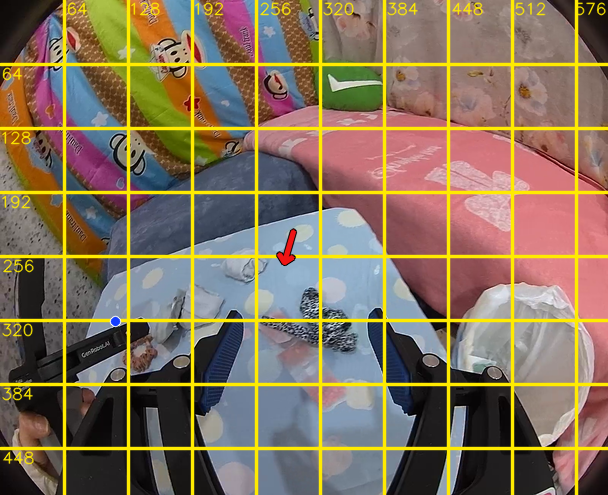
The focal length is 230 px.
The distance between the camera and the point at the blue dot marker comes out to 36.3 centimetres.
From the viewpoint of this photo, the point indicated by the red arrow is 39.2 centimetres away.
